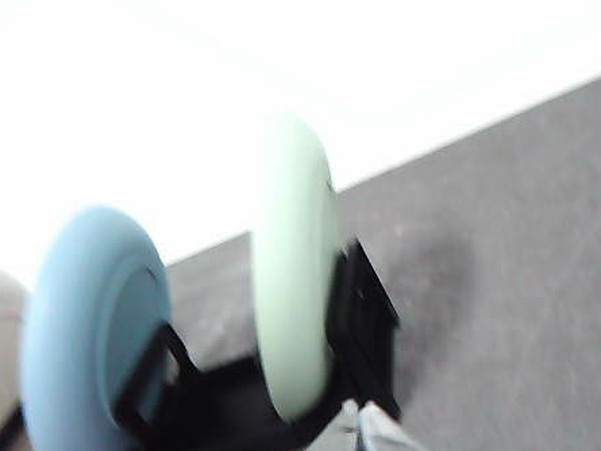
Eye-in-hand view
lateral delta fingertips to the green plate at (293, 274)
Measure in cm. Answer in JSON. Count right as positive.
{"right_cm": -3.5}

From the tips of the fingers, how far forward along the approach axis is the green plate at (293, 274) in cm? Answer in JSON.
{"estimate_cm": 19.0}

